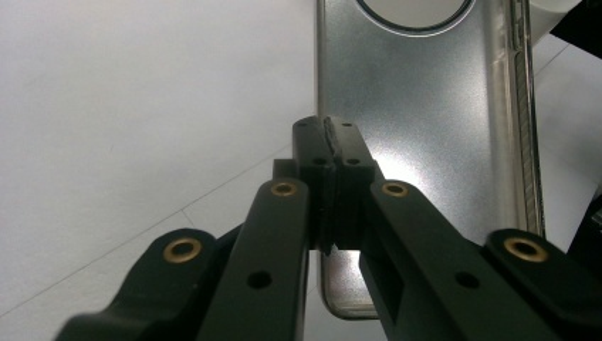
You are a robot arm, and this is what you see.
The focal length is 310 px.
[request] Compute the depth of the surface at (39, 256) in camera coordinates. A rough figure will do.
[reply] about 17cm
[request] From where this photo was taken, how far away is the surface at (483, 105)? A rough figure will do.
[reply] about 11cm
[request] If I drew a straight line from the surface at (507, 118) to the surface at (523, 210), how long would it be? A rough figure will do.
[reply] about 3cm
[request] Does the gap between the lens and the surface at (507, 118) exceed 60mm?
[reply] yes
